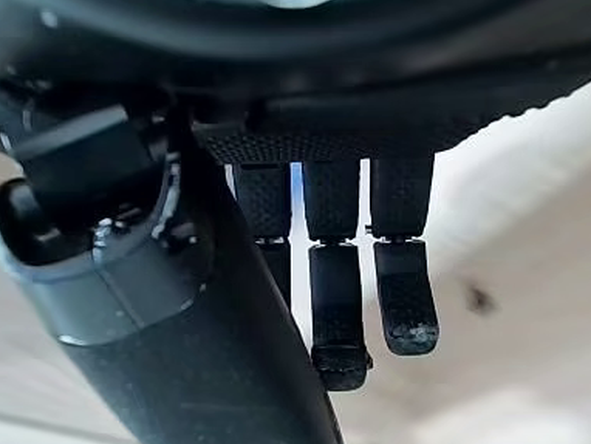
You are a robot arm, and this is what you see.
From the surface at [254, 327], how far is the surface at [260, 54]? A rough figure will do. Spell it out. Four centimetres.
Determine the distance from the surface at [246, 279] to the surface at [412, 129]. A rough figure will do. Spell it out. Three centimetres.
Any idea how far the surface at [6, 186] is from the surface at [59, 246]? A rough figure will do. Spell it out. One centimetre.
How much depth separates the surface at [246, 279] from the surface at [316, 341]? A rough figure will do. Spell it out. Seven centimetres.
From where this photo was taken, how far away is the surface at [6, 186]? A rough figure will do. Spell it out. Six centimetres.
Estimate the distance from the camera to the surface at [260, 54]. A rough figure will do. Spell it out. Five centimetres.
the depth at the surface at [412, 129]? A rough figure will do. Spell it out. Seven centimetres.
